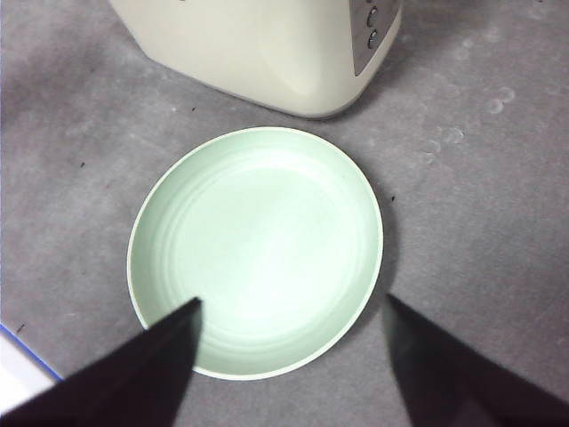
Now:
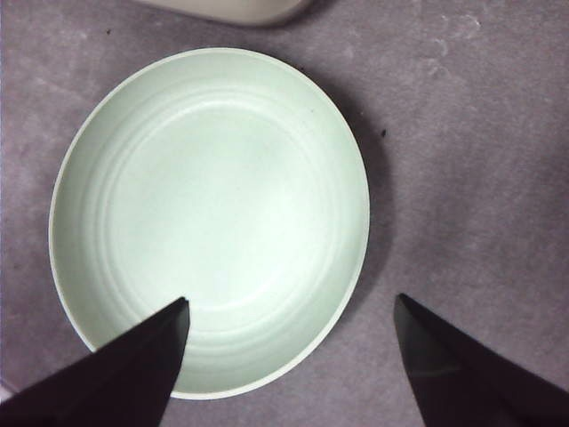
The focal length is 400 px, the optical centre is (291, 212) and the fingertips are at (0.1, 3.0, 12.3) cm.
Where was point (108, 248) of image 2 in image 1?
[170, 263]
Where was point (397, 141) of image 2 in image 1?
[402, 205]
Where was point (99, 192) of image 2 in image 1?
[170, 219]
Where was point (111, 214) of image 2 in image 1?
[176, 237]
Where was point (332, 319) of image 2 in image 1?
[344, 328]
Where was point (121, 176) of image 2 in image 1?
[189, 209]
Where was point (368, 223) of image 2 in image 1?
[380, 257]
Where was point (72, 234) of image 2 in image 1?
[146, 247]
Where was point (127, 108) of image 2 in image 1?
[206, 161]
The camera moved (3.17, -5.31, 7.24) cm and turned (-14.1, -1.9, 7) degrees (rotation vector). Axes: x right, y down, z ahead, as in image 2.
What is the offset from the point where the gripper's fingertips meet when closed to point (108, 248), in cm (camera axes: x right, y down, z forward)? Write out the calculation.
In image 1: (170, 263)
Lens distortion: small
With the camera's turn undone = (170, 263) rotated by (14.1, 1.9, -7) degrees = (186, 178)
Disparity in x = 186 - 108 = 78 px
Pixels from centre = 186 - 291 = -105 px
Depth = (focal length · move right - pixels from centre · move ahead) / disparity = (400 · 3.17 - (-105) · 7.24) / 78 = (1268 - (-760.2)) / 78 = 2028.2 / 78 = 26.0 cm
Right of the camera = (x - centre x) · depth / focal length = (108 - 291) · 26.0 / 400 = -11.9 cm
Down from the camera = (y - centre y) · depth / focal length = (248 - 212) · 26.0 / 400 = 2.3 cm
Offset = (right, down, depth) - fingertips = (-11.9, 2.3, 26.0) - (0.1, 3.0, 12.3) = (-12.0, -0.7, 13.7) cm
Would the fingertips close on that exact spot? no
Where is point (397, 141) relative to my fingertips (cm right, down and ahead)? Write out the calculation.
In image 1: (402, 205)
Lens distortion: small
With the camera's turn undone = (402, 205) rotated by (14.1, 1.9, -7) degrees = (413, 88)
Disparity in y = 88 - 141 = -53 px
Pixels from centre = 88 - 212 = -124 px
Depth = (focal length · move down - pixels from centre · move ahead) / disparity = (400 · (-5.31) - (-124) · 7.24) / (-53) = (-2124 - (-897.76)) / (-53) = -1226.24 / (-53) = 23.1 cm
Right of the camera = (x - centre x) · depth / focal length = (397 - 291) · 23.1 / 400 = 6.1 cm
Down from the camera = (y - centre y) · depth / focal length = (141 - 212) · 23.1 / 400 = -4.1 cm
Offset = (right, down, depth) - fingertips = (6.1, -4.1, 23.1) - (0.1, 3.0, 12.3) = (6.0, -7.1, 10.8) cm
Would the fingertips close on that exact spot? no
